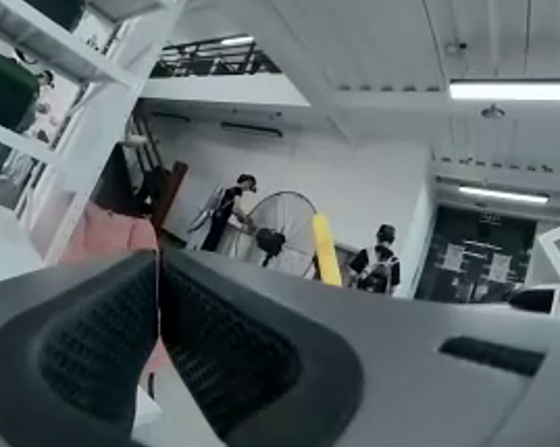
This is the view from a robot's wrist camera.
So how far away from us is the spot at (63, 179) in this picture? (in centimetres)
I'd estimate 143.7 cm.
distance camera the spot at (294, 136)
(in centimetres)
Depth: 538.3 cm.
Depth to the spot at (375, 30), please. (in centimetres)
Approximately 258.2 cm.
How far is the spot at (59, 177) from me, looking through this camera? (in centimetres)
143.7 cm, roughly.
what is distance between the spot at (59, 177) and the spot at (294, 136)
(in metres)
It's about 4.388 m.
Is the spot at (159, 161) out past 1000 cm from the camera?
No.
